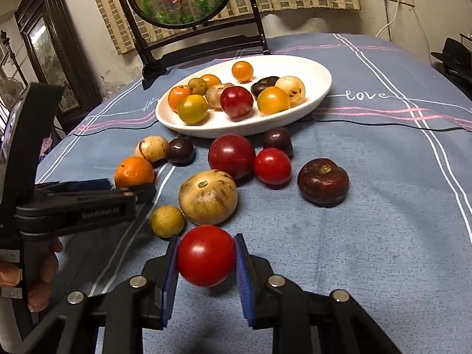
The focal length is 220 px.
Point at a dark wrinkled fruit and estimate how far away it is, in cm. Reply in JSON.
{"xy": [278, 138], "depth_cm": 17.8}
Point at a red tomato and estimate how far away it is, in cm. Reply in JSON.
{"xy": [206, 257], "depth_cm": 10.0}
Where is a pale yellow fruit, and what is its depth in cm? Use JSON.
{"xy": [167, 220], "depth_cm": 15.7}
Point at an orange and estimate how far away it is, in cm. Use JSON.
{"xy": [136, 170], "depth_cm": 20.5}
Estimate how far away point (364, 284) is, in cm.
9.5
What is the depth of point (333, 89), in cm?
25.1
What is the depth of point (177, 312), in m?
0.12
